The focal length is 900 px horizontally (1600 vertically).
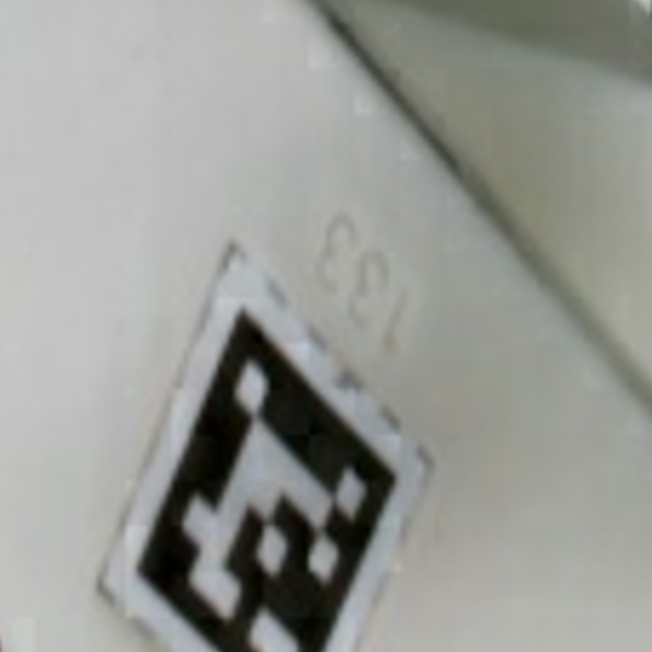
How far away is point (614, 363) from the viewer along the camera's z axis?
0.096 meters

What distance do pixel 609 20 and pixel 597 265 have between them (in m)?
0.030

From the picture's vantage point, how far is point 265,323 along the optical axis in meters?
0.092

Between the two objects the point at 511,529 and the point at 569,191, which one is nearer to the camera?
the point at 511,529

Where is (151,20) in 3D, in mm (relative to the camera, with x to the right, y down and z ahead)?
(-16, -16, 86)

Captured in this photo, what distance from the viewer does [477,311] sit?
9.3 cm

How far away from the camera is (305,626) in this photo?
0.325 ft

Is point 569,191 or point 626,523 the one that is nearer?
point 626,523

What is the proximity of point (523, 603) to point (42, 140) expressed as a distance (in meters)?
0.057

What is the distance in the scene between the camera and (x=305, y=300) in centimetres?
9.2

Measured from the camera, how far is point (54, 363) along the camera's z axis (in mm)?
93

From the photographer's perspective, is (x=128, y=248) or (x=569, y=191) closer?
(x=128, y=248)

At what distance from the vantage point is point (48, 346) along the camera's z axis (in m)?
0.092

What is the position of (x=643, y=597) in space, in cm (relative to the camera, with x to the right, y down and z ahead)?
(3.5, 1.7, 9.9)

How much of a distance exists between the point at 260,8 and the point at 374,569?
36 millimetres

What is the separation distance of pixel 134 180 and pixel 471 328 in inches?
1.37

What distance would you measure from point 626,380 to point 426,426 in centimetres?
2.2

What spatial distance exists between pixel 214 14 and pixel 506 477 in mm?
41

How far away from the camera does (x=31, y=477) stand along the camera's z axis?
0.095m

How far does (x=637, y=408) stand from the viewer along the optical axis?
95 millimetres

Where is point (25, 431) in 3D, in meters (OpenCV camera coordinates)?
(-0.030, 0.006, 0.094)
